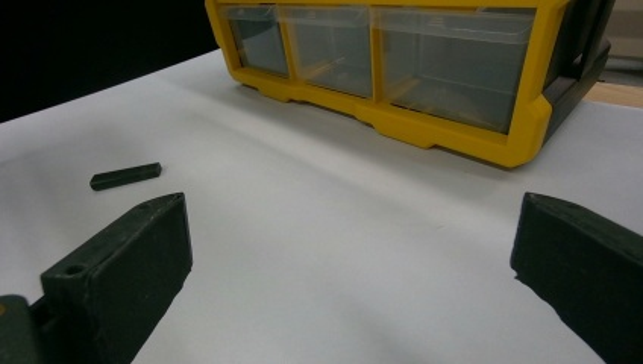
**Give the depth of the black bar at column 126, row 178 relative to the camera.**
about 11.7 inches

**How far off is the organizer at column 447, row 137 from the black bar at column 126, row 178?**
about 10.9 inches

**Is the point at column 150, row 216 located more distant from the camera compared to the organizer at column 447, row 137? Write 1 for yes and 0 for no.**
0

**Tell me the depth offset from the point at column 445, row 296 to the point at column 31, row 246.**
about 3.2 inches

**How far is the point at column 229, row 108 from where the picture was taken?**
about 16.0 inches

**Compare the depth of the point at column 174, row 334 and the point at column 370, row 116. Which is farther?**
the point at column 370, row 116

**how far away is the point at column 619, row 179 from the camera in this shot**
about 8.5 inches

